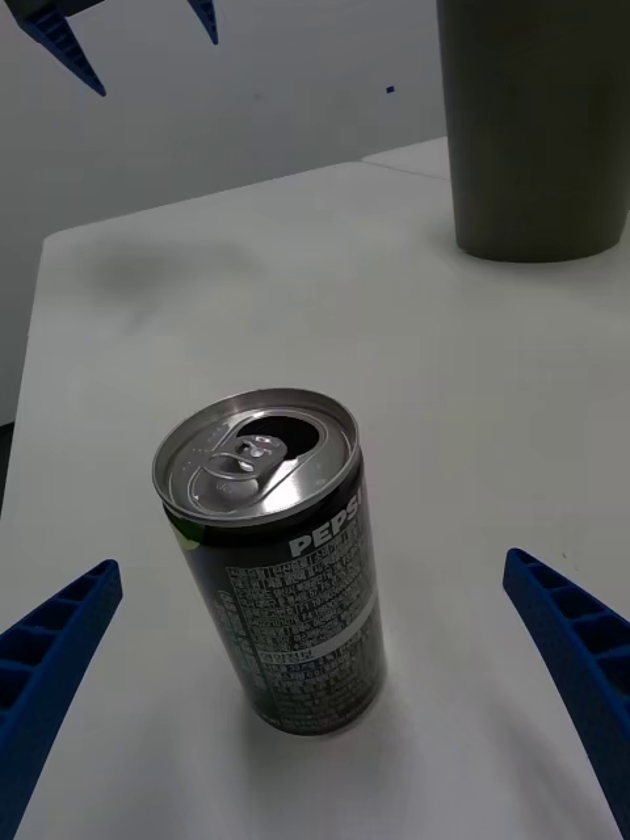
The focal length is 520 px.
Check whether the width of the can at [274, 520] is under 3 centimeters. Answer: No
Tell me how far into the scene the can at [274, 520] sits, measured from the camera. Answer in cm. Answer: 10.6
